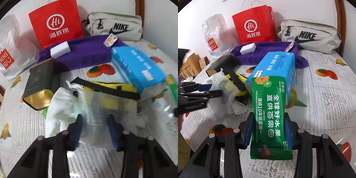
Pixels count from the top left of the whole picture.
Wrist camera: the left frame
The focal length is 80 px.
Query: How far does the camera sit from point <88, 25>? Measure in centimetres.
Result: It's 36.6 cm away.
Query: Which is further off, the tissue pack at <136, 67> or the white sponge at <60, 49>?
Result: The white sponge, I'd say.
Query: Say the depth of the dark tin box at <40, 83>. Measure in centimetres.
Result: Approximately 15.0 cm.
